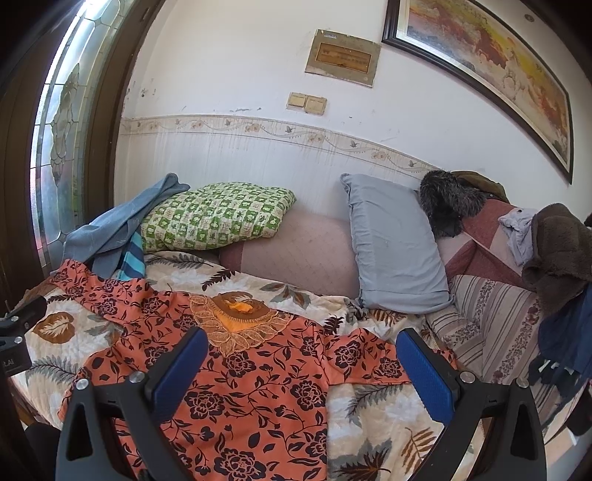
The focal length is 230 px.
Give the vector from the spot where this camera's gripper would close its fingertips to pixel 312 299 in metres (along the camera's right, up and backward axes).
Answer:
(0.037, -0.090, -0.565)

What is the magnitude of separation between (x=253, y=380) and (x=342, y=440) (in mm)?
205

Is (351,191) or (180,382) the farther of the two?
(351,191)

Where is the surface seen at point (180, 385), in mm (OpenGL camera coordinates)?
(-51, -54, -76)

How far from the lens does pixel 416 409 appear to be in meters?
0.369

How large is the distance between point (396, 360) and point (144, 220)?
0.887 m

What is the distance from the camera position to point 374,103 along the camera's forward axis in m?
0.829

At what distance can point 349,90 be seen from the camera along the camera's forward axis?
0.814m

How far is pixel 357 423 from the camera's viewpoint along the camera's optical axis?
1.078ft

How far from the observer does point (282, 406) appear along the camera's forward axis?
0.345 metres

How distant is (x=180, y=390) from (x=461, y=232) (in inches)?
41.96

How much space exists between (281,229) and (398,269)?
424 millimetres

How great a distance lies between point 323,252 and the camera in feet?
2.598

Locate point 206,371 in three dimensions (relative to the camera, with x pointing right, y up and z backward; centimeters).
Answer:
(-18.1, -21.8, -37.4)

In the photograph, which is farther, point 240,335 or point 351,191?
point 351,191

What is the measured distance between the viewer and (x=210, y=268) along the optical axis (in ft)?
2.335

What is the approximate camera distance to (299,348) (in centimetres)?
49.4

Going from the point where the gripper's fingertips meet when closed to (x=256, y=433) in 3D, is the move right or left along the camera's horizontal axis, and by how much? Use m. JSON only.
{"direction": "left", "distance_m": 0.070}

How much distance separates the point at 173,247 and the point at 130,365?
1.499 ft

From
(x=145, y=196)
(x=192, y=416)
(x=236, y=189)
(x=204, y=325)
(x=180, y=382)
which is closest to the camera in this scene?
(x=180, y=382)

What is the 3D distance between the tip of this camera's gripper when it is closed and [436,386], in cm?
8.3

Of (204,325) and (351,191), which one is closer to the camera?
(204,325)

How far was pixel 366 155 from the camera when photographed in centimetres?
92.5

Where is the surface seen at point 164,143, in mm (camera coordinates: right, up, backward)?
(-708, 608, -923)

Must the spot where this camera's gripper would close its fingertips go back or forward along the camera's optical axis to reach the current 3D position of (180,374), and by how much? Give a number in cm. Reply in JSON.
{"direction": "back", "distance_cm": 5.1}

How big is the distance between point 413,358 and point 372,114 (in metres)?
1.077

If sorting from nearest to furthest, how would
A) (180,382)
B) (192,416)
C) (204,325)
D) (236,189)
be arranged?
(180,382)
(192,416)
(204,325)
(236,189)
